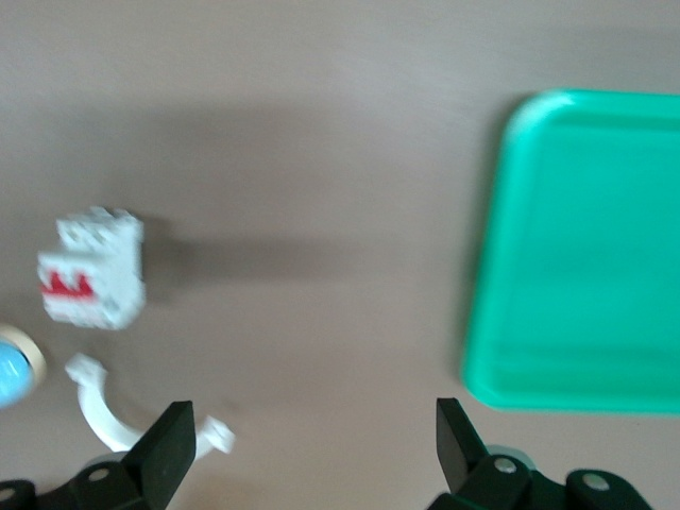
depth to the breaker at column 90, row 276 (cm): 29
width of the breaker at column 90, row 276 (cm): 7
